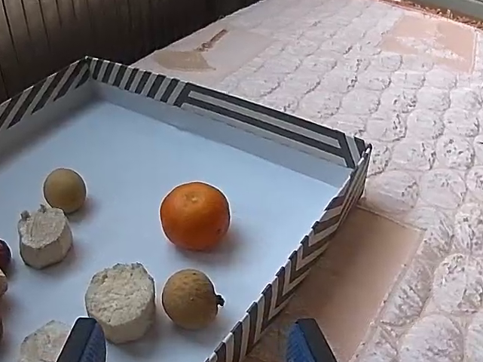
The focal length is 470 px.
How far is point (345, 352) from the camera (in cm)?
18.6
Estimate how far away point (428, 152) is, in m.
0.285
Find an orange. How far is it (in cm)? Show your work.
Pixel: (194, 213)
Endpoints: (160, 216), (230, 216)
Apparent size = 230 - 160 = 70 px
Actual size ≈ 3.3 cm
Depth = focal length × actual size / apparent size = 470 × 3.3 / 70 = 22.2 cm
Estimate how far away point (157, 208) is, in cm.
25.9
